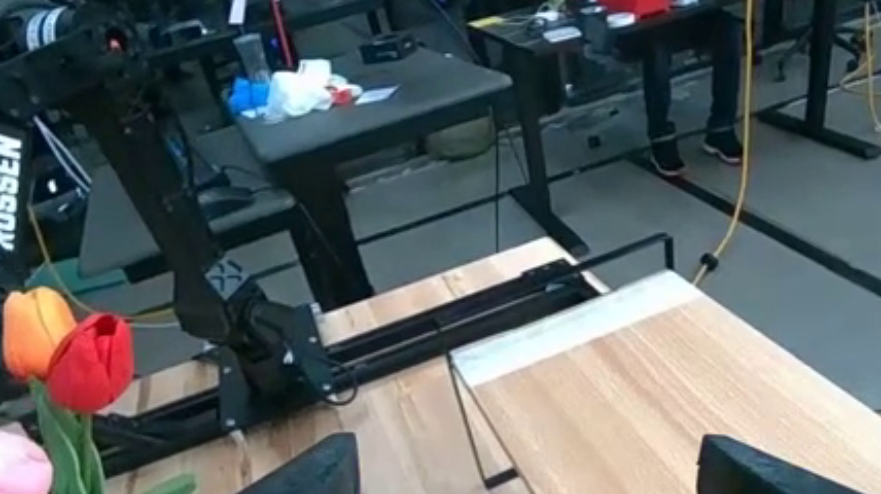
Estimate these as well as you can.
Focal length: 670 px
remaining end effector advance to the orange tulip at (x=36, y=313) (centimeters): 19.1
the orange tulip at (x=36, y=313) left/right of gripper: left
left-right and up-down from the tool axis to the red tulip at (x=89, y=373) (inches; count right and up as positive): (-6.9, -2.1)
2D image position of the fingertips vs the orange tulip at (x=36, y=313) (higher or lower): lower
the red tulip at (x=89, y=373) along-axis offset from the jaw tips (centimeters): 16.2
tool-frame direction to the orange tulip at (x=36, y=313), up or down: down
